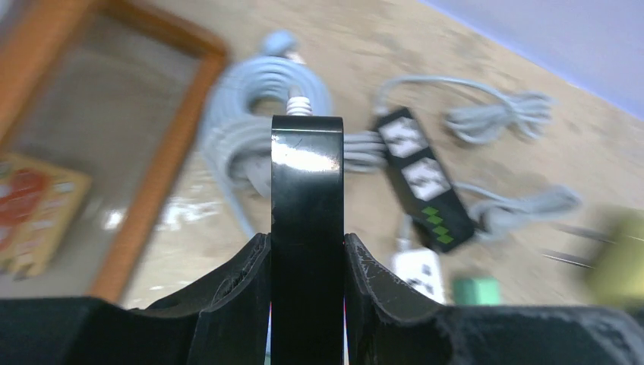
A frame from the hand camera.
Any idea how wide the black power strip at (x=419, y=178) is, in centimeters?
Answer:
That'd be about 5.6 centimeters.
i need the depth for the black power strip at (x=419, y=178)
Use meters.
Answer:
Approximately 0.336 meters.
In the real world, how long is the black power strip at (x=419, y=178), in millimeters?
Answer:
152 millimeters.
